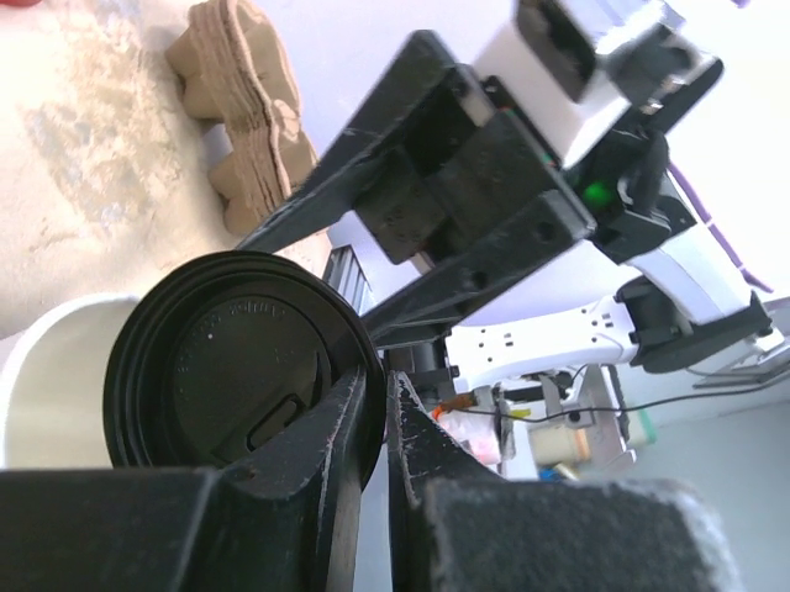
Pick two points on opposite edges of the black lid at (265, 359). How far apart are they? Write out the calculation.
Actual size: about 7.7 cm
Opposite edges: (109, 357), (377, 362)
Size in the image = sqrt((377 - 109)^2 + (362 - 357)^2) = 268 px
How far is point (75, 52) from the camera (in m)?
0.316
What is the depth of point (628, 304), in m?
0.509
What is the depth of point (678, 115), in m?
0.251
